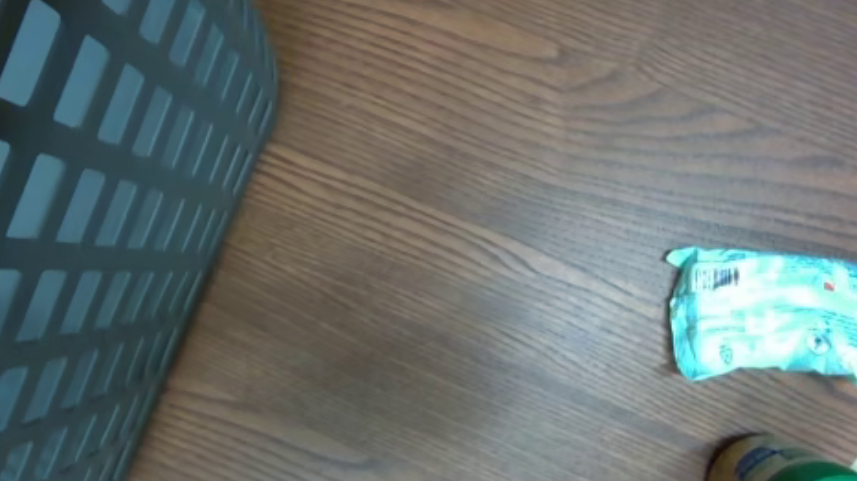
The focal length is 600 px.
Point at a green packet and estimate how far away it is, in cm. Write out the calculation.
Position in the image: (771, 309)
Edges: (779, 368), (784, 255)
Size in pixels = √((784 - 779)² + (368 - 255)²) = 113 px
True size ≈ 6.6 cm
Depth = focal length · true size / size in pixels = 600 · 6.6 / 113 = 35.0 cm
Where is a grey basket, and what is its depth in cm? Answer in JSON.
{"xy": [77, 114], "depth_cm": 17.6}
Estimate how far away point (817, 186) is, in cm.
36.2
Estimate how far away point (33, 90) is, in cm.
15.5
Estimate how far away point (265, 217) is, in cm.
38.7
